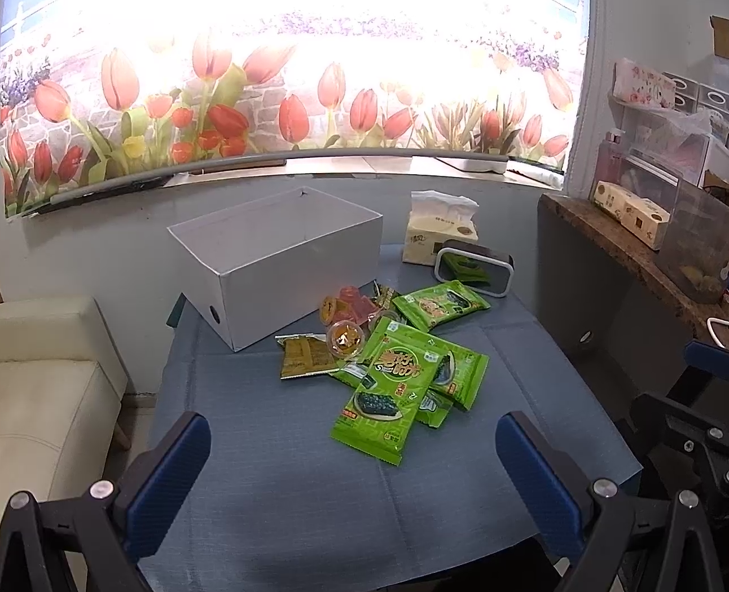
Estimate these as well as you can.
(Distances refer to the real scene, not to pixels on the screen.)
**How far is it from point (284, 314) over to point (392, 291)? Tell me briefly.**
Best guess: 17.5 cm.

**Of the two, point (284, 314) and point (572, 65), which one is farther back? Tell me briefly.**
That's point (572, 65).

**How long would a straight line from point (510, 39) to point (572, 65) be? Tell me briefly.**
About 22.5 cm.

**Please report the distance between the lens and point (528, 348). Tell me briefly.**
The depth is 48.0 cm.

